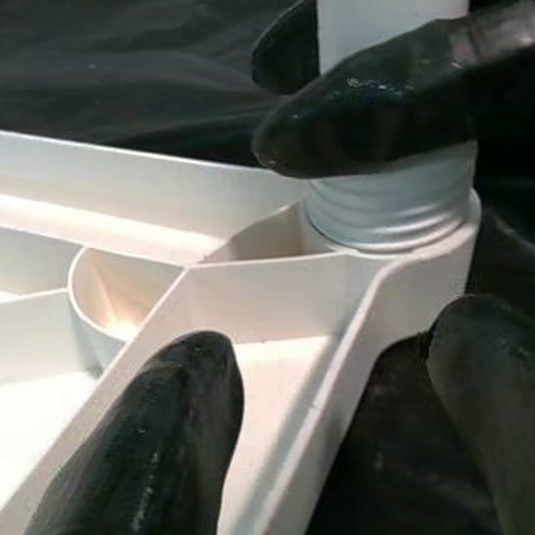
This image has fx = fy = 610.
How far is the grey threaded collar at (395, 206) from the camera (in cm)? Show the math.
Real size ≈ 4.6 cm
Opposite edges: (312, 227), (472, 188)
Size in pixels = √((472 − 312)² + (227 − 188)²) = 165 px
Depth = focal length × real size ÷ size in pixels = 610 × 4.6 ÷ 165 = 17.0 cm
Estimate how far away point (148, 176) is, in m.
0.22
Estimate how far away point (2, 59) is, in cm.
36.3
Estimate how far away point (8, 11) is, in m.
0.43
